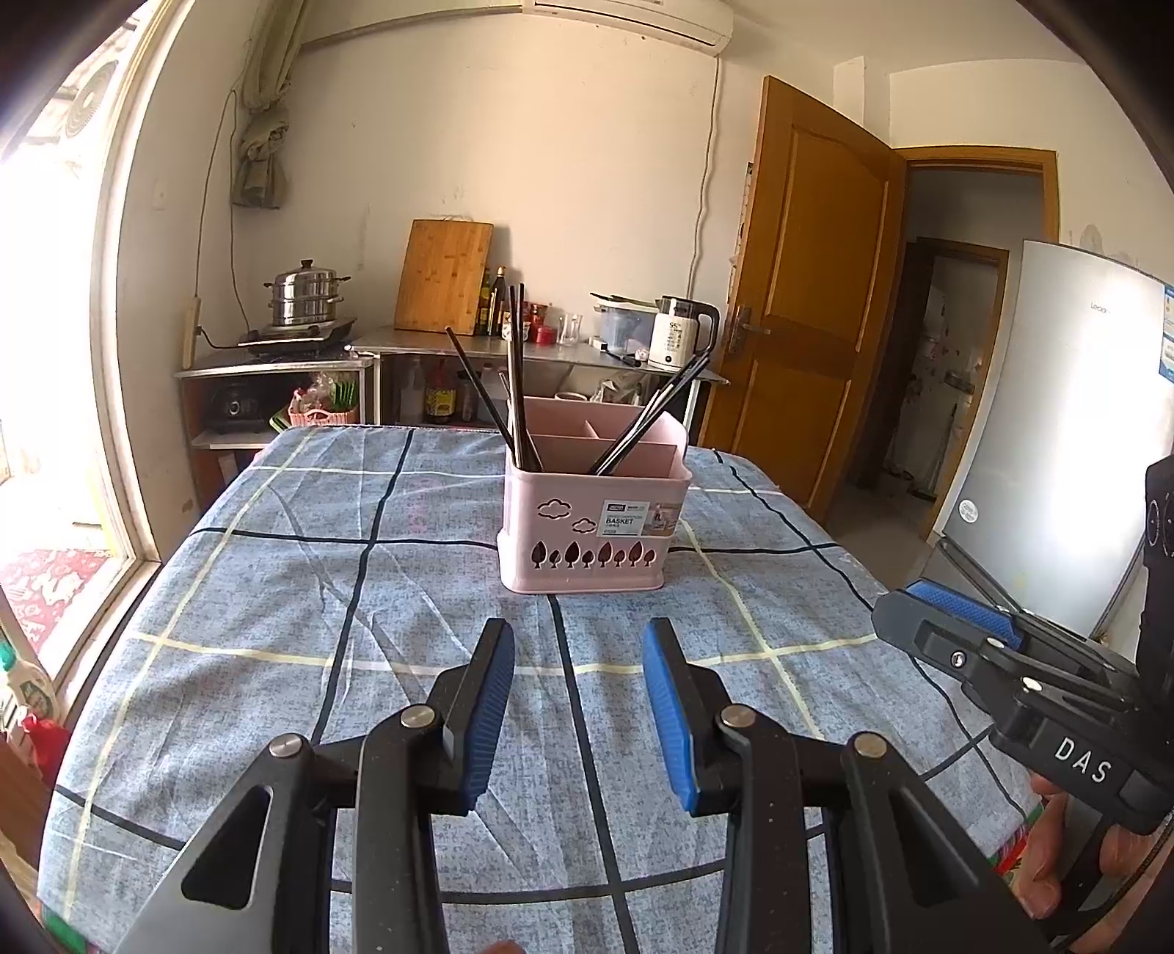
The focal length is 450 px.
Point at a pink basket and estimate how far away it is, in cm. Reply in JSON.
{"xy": [613, 525], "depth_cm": 36.5}
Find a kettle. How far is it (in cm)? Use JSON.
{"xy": [674, 329], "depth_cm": 130.6}
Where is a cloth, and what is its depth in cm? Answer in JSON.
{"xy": [348, 555], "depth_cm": 36.9}
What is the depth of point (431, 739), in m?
0.07
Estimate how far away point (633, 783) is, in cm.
23.1
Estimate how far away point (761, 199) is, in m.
1.19
